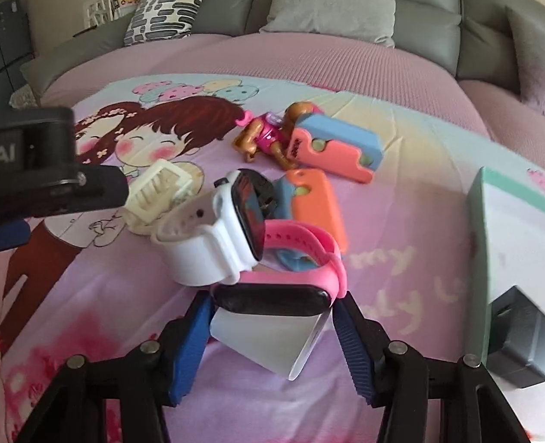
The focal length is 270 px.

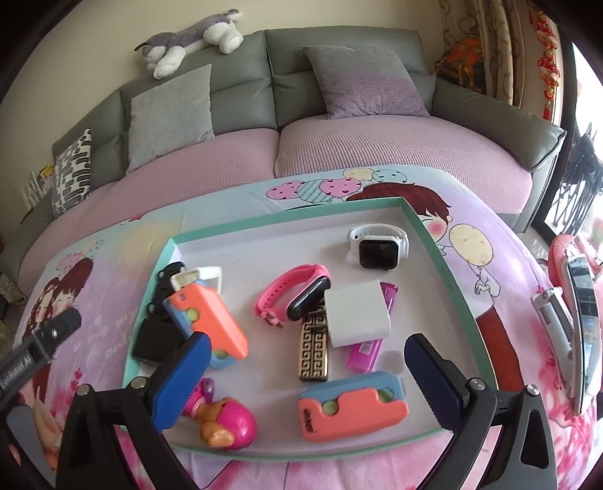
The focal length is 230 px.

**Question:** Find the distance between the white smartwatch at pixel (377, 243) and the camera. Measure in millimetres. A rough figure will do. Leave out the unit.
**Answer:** 201

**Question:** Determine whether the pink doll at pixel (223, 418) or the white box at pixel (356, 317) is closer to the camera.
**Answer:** pink doll

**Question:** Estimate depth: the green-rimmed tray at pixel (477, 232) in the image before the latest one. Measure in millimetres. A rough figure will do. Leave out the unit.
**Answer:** 143

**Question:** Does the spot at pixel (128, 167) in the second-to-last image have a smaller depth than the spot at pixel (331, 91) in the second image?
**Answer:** Yes

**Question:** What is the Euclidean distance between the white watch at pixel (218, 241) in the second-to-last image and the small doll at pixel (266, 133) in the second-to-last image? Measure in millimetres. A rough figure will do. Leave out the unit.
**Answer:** 143

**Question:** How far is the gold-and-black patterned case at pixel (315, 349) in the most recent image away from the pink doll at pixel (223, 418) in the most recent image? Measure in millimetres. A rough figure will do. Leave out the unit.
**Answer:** 82

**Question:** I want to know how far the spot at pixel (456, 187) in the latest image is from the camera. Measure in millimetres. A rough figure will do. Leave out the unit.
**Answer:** 308

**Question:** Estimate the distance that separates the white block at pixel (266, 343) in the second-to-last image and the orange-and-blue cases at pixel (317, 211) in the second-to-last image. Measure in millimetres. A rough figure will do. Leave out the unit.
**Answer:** 89

